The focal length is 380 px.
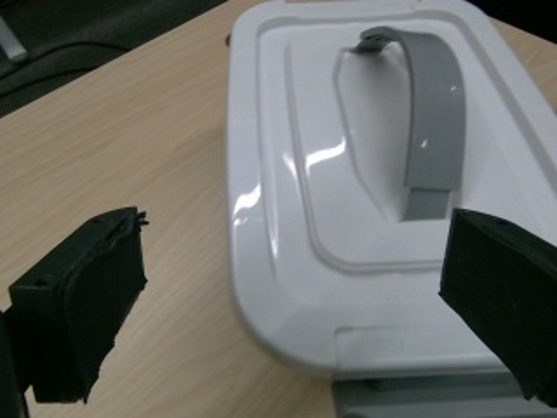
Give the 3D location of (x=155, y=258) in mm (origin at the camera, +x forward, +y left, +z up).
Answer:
(303, 100, -40)

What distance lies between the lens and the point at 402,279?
0.165 metres

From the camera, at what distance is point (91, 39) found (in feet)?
5.047

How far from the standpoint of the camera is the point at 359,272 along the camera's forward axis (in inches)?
6.48

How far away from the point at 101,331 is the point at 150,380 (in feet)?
0.692

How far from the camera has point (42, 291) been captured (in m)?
0.059

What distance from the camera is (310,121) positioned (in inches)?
8.23

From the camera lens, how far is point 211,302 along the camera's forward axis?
0.285m

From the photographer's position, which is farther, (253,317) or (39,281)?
(253,317)

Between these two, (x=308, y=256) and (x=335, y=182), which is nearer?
(x=308, y=256)

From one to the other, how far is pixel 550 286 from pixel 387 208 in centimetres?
11.7

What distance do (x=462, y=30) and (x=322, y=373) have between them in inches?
9.42

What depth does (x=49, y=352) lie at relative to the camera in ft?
0.205

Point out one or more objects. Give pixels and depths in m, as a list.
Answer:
- grey handle [432,112]: 0.179 m

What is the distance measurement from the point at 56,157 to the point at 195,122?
141 millimetres

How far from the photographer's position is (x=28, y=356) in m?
0.062

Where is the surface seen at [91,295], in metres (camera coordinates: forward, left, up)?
(0.069, 0.035, -0.016)
